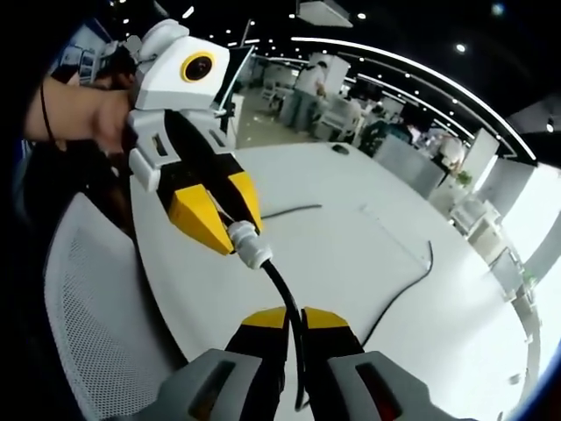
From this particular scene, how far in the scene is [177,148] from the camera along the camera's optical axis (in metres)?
0.112

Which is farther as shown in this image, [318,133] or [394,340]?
[318,133]

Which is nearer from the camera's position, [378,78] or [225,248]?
[225,248]

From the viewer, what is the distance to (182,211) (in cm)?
9.7

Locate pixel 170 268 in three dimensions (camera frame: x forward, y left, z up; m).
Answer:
(0.259, 0.201, -0.086)

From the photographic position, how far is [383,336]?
0.261 m

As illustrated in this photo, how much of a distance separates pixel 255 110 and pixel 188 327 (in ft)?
15.005

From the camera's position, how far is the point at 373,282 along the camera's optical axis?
353mm

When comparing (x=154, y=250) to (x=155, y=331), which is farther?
(x=154, y=250)

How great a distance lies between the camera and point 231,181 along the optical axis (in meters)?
0.128

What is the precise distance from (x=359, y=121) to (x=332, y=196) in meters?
2.980

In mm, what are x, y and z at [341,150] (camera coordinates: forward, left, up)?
(905, -276, 356)

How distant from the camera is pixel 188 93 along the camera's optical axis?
10.7 cm

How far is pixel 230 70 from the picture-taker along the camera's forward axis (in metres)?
0.429

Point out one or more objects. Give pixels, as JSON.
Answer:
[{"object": "black cable", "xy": [282, 284]}]

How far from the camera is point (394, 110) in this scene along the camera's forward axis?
10.443ft

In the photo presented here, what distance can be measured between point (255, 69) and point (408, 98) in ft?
13.725

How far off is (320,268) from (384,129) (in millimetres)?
2229
